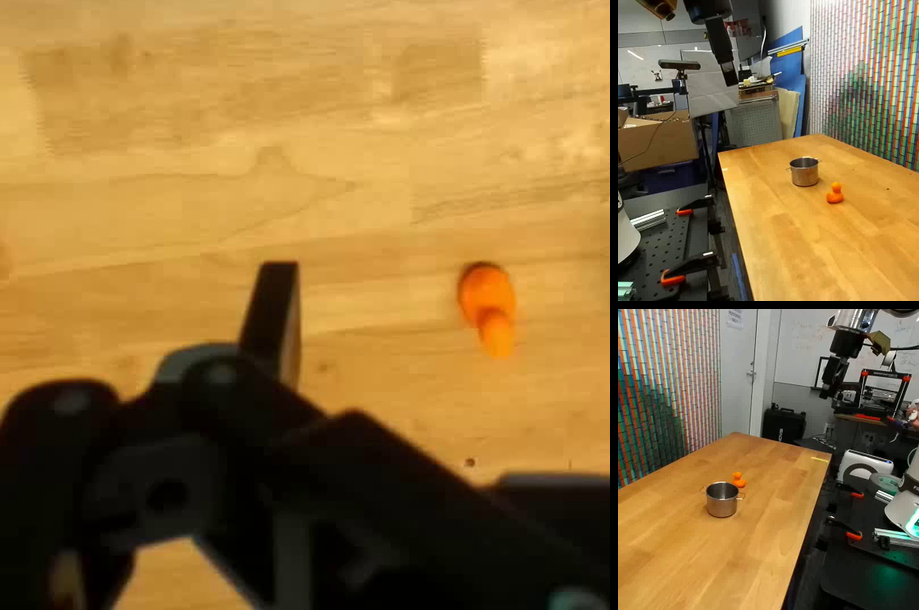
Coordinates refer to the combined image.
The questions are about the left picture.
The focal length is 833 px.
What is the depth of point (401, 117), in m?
0.514
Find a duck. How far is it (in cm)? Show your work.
Pixel: (488, 304)
Edge pixels: (486, 263), (486, 352)
Size in pixels = 352 − 263 = 89 px
True size ≈ 6.0 cm
Distance = focal length × true size / size in pixels = 833 × 6.0 / 89 = 56.2 cm
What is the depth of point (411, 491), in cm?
8.5
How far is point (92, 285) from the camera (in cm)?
56.2
